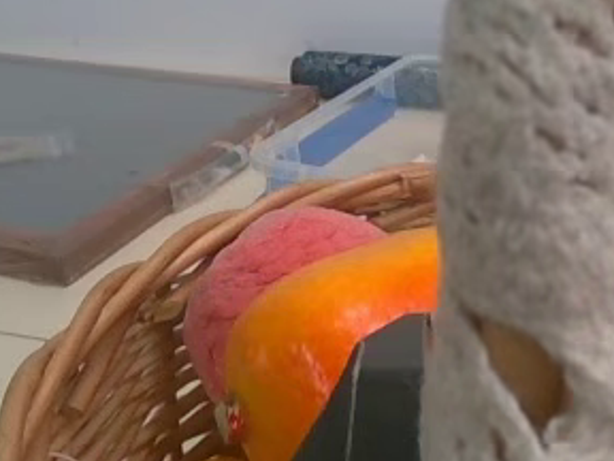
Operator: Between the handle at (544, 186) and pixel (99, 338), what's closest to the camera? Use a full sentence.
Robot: The handle at (544, 186) and pixel (99, 338) differ in depth, and the closer of them is the handle at (544, 186).
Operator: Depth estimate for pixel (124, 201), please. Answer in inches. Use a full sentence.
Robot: Pixel (124, 201) appears at a camera distance of 17.7 in.
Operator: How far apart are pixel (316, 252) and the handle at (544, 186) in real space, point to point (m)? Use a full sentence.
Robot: Pixel (316, 252) and the handle at (544, 186) are 0.128 m apart.
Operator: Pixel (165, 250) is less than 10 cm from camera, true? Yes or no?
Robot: no
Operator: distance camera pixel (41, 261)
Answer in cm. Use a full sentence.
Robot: In camera coordinates, pixel (41, 261) has a depth of 41.1 cm.
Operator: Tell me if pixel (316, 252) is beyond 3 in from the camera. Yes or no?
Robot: yes
